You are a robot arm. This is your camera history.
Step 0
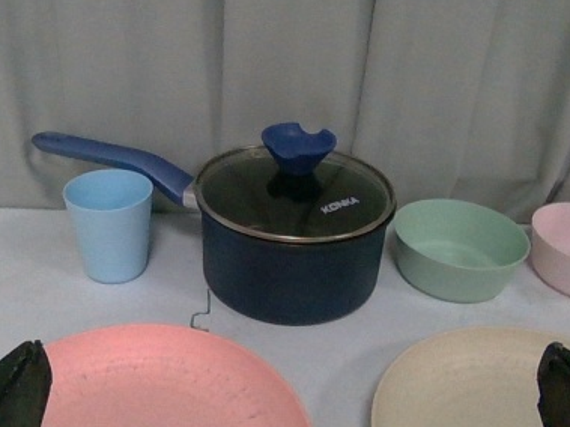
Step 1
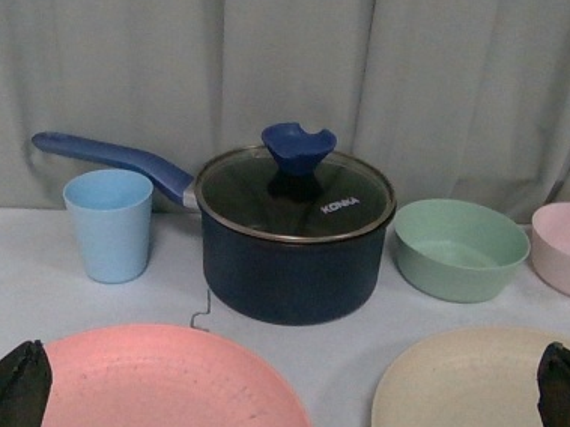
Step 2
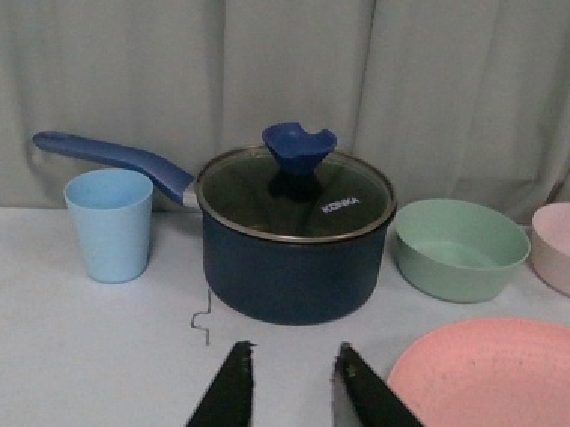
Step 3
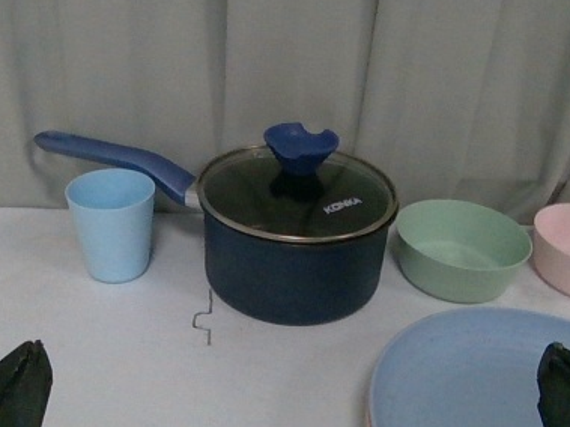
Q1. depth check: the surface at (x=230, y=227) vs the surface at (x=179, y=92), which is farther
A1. the surface at (x=179, y=92)

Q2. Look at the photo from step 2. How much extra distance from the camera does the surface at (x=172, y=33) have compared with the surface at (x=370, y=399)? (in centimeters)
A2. 43.0 centimeters

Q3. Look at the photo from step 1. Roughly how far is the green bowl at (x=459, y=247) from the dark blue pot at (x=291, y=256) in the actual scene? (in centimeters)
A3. 22.7 centimeters

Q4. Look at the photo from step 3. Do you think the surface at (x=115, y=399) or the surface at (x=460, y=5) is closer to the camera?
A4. the surface at (x=115, y=399)

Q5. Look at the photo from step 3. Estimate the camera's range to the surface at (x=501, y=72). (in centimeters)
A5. 56.3 centimeters

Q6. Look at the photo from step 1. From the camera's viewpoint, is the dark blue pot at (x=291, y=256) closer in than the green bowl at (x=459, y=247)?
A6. yes

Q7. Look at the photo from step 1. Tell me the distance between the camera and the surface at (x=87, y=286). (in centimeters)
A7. 52.5 centimeters

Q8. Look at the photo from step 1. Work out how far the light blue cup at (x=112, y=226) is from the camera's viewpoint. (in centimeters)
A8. 48.8 centimeters

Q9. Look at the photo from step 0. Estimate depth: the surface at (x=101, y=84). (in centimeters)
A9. 53.4 centimeters

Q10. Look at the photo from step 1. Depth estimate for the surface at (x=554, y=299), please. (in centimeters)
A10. 56.3 centimeters

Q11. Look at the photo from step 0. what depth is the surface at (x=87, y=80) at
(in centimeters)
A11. 52.9 centimeters

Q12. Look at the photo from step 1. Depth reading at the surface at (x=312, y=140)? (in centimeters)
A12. 49.1 centimeters

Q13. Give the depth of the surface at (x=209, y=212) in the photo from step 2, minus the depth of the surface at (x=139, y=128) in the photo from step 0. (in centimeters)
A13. -9.1 centimeters

